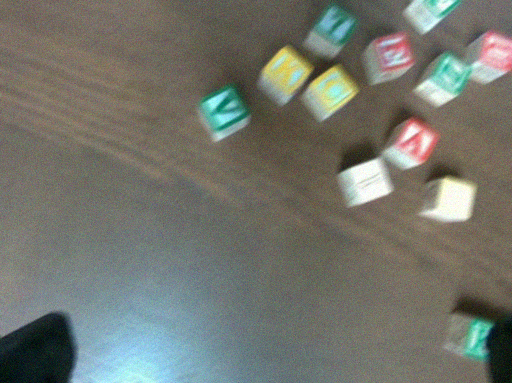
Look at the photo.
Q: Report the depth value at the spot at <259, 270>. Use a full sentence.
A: Seen from the camera, the spot at <259, 270> lies at a depth of 13.9 in.
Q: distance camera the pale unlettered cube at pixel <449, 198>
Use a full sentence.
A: The image puts the pale unlettered cube at pixel <449, 198> at a depth of 13.5 in.
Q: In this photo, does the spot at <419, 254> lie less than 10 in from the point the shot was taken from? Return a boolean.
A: false
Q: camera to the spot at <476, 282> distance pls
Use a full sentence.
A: The spot at <476, 282> lies at roughly 14.5 in from the camera.
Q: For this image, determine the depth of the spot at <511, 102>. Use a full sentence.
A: The spot at <511, 102> appears at a camera distance of 15.4 in.
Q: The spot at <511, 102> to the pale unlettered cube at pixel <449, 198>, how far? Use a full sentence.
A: The straight-line distance between the spot at <511, 102> and the pale unlettered cube at pixel <449, 198> is 5.3 in.
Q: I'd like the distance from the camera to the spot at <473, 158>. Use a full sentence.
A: The z-distance from the camera to the spot at <473, 158> is 15.0 in.
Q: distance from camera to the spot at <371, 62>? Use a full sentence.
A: From the viewpoint of this photo, the spot at <371, 62> is 14.4 in away.
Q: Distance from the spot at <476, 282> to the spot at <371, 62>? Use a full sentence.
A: The direct distance between the spot at <371, 62> and the spot at <476, 282> works out to 8.6 in.
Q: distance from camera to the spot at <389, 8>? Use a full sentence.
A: Along the camera's viewing axis, the spot at <389, 8> is 15.3 in out.
